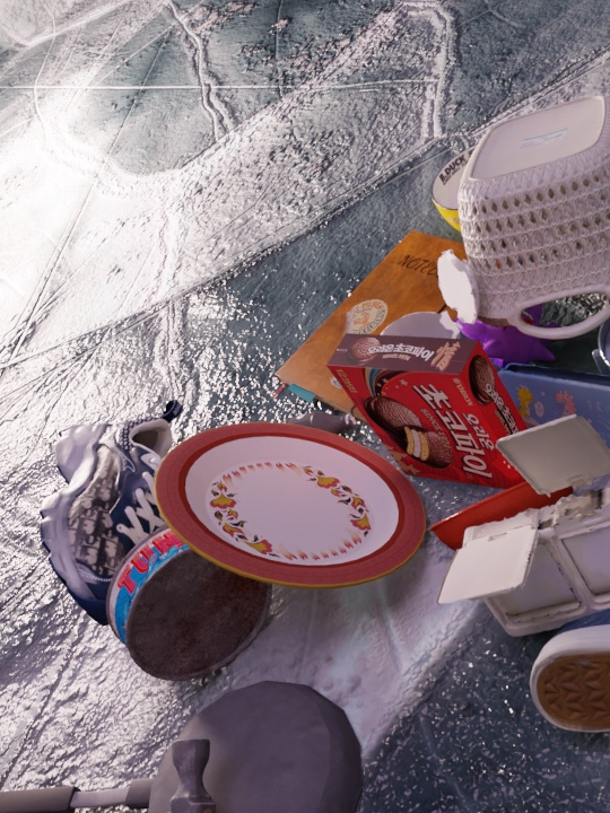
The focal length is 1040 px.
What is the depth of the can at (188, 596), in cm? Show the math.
Edge pixels: (115, 576), (244, 648)
Actual size: about 12.4 cm
Apparent size = sqrt((244 - 115)^2 + (648 - 576)^2) = 148 px
Distance = focal length * actual size / apparent size = 1040 * 12.4 / 148 = 87.1 cm
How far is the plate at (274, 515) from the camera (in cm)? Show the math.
Edge pixels: (154, 477), (425, 532)
Actual size: about 23.5 cm
Apparent size = sqrt((425 - 154)^2 + (532 - 477)^2) = 277 px
Distance = focal length * actual size / apparent size = 1040 * 23.5 / 277 = 88.2 cm
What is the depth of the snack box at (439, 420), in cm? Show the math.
Edge pixels: (343, 337), (522, 481)
Actual size: about 19.3 cm
Apparent size = sqrt((522 - 343)^2 + (481 - 337)^2) = 230 px
Distance = focal length * actual size / apparent size = 1040 * 19.3 / 230 = 87.3 cm
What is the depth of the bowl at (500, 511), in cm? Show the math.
Edge pixels: (447, 546), (571, 488)
Actual size: about 10.7 cm
Apparent size = sqrt((571 - 447)^2 + (546 - 488)^2) = 137 px
Distance = focal length * actual size / apparent size = 1040 * 10.7 / 137 = 81.2 cm
